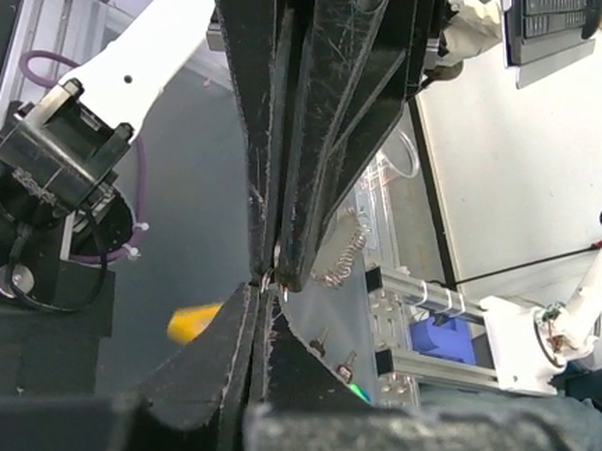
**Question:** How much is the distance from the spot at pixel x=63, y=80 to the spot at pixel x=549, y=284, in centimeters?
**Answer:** 217.7 cm

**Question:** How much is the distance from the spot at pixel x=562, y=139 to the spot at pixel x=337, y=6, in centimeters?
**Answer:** 246.0 cm

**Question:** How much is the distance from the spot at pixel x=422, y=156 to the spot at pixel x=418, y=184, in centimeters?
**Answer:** 20.4 cm

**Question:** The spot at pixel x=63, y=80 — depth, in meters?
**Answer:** 0.381 m

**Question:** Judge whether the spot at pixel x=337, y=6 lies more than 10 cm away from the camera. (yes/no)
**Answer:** yes

